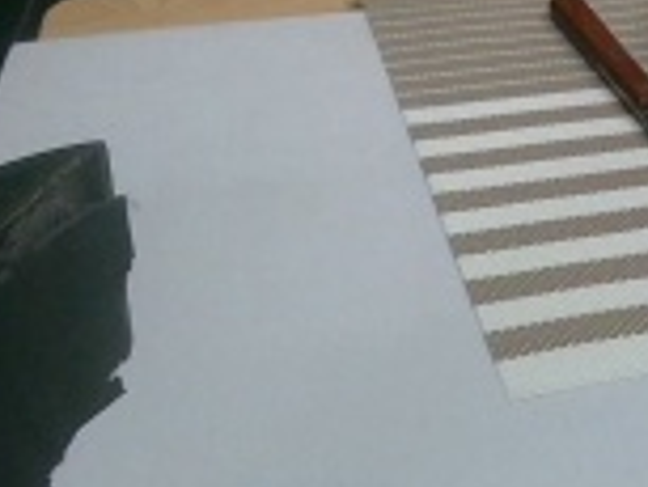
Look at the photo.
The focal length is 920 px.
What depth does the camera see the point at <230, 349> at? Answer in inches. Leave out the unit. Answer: 11
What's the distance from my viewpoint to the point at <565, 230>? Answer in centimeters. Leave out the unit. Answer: 29
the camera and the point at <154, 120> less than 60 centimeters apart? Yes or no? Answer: Yes.
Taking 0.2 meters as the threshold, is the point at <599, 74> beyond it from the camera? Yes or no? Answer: Yes.
